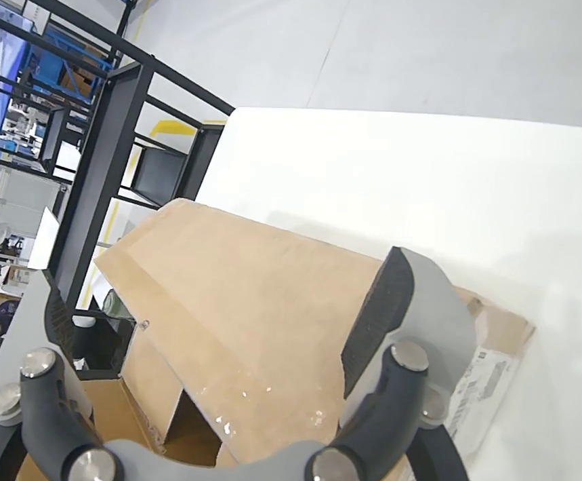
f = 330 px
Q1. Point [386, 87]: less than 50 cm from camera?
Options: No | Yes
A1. No

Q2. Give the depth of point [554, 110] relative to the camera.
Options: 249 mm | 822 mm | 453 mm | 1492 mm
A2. 822 mm

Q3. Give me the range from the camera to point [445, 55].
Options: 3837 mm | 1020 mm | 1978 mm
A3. 1020 mm

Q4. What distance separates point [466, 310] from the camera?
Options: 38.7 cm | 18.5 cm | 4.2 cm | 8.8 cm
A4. 8.8 cm

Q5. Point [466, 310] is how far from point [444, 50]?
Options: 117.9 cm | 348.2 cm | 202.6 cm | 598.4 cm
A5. 117.9 cm

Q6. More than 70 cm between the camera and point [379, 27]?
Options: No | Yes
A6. Yes

